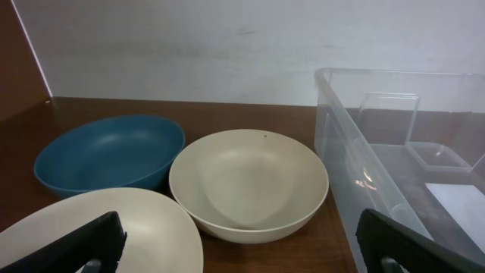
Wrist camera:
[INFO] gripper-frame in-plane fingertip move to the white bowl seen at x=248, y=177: Right: 0.7 centimetres and down: 14.7 centimetres
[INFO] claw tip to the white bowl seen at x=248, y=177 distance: 27.9 centimetres
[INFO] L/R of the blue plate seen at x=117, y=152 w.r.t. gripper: Left
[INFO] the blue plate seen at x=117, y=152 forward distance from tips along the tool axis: 29.9 centimetres
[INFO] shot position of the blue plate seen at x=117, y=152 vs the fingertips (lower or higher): Higher
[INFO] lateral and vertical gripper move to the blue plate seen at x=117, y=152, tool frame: Left: 22.0 centimetres and down: 14.0 centimetres
